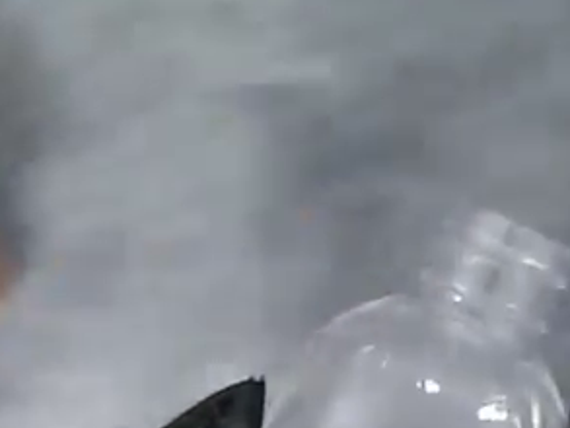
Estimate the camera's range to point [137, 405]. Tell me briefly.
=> The depth is 17.0 centimeters.
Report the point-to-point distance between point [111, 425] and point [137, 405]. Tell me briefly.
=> Somewhere around 0.7 centimeters.
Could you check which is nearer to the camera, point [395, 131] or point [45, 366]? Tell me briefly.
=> It's point [395, 131].
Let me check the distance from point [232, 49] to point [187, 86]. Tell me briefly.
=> My estimate is 1.1 centimeters.
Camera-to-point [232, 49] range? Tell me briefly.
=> Maybe 16.2 centimeters.
